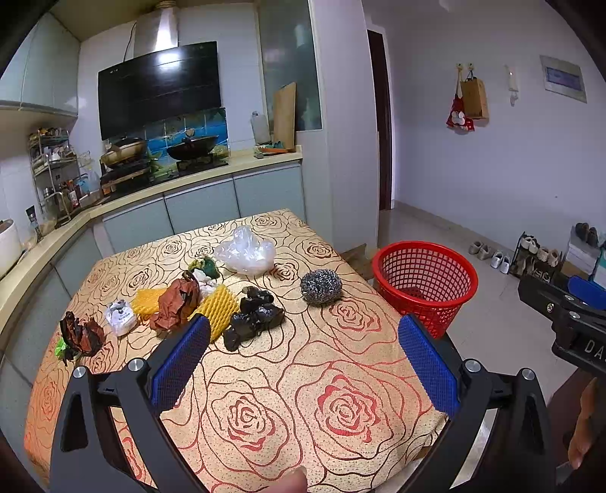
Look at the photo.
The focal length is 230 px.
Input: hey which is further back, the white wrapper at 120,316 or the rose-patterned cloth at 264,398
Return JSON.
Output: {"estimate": "white wrapper"}
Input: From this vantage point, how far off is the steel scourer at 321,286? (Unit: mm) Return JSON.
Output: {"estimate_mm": 313}
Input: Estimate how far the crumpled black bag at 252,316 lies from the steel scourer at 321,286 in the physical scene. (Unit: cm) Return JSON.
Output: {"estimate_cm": 10.0}
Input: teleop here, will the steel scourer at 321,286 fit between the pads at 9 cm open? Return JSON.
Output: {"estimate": true}
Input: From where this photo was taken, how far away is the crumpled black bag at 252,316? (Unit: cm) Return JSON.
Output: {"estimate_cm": 28.1}
